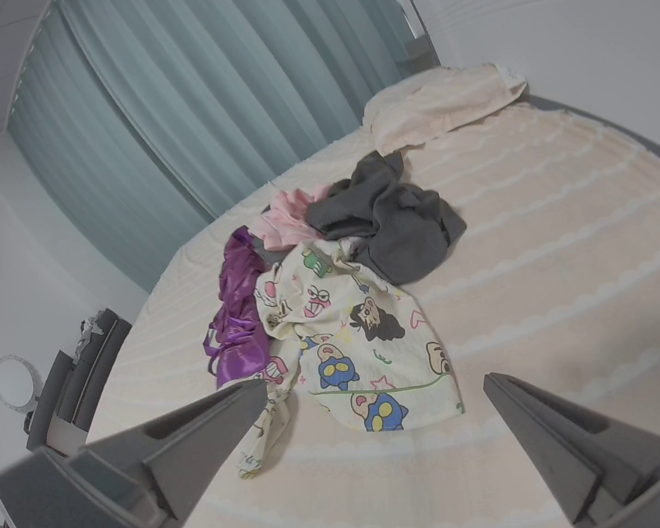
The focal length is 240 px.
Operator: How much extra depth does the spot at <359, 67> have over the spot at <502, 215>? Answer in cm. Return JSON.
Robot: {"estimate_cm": 85.3}
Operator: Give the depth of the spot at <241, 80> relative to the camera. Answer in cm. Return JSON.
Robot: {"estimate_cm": 112.8}
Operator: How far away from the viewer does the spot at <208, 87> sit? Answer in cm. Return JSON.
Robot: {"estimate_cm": 115.0}
